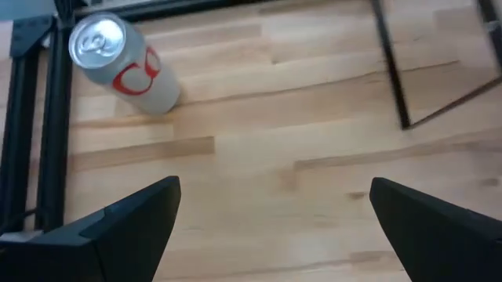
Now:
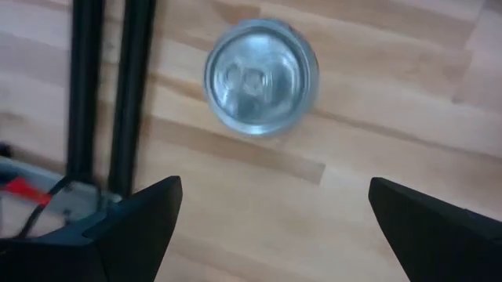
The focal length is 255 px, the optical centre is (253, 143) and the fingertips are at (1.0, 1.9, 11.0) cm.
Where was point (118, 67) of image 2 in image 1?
[43, 128]
